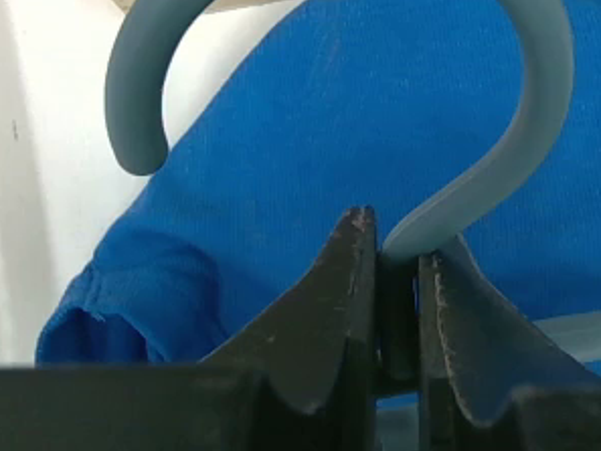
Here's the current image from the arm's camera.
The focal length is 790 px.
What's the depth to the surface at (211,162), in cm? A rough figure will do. 28 cm
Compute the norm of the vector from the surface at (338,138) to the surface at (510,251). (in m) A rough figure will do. 0.07 m
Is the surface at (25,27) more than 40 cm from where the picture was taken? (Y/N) N
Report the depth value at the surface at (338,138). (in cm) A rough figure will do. 27 cm
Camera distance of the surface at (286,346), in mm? 87 mm
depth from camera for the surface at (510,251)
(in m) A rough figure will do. 0.25 m
